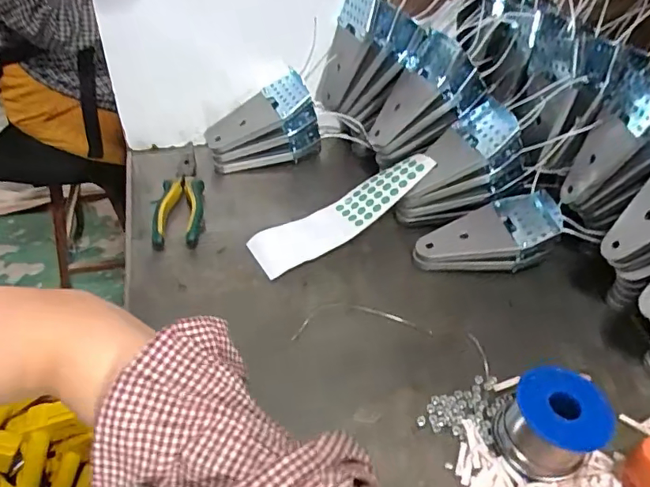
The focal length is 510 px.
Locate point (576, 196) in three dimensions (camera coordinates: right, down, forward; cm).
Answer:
(25.1, -4.7, 52.8)

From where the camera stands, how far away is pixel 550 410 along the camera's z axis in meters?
0.379

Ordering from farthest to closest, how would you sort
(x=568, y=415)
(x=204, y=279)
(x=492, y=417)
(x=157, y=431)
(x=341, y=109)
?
1. (x=341, y=109)
2. (x=204, y=279)
3. (x=492, y=417)
4. (x=568, y=415)
5. (x=157, y=431)

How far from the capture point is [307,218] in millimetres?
575

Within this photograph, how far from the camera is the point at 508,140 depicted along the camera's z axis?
530mm

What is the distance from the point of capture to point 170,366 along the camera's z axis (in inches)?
10.64

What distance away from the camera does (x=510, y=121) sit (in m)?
0.540

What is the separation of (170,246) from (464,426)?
338 millimetres

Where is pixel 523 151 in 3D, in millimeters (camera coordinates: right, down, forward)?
(210, -97, 557)

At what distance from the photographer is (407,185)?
56.4 centimetres

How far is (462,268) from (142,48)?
0.432 meters

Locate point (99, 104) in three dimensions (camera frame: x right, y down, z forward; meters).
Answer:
(-0.482, -0.297, 1.069)

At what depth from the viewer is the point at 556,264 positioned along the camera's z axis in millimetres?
551

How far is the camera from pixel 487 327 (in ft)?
1.634

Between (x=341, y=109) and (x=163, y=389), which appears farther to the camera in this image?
(x=341, y=109)

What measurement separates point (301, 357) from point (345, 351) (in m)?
0.040

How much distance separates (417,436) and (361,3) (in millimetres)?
460

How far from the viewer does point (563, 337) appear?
498 millimetres

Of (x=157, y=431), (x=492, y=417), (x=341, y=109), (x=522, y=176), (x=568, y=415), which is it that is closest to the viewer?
(x=157, y=431)

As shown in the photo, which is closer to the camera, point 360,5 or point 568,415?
point 568,415

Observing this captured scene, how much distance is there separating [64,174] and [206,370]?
1046 mm

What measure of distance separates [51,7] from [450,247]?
2.617 ft

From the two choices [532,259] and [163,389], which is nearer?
[163,389]
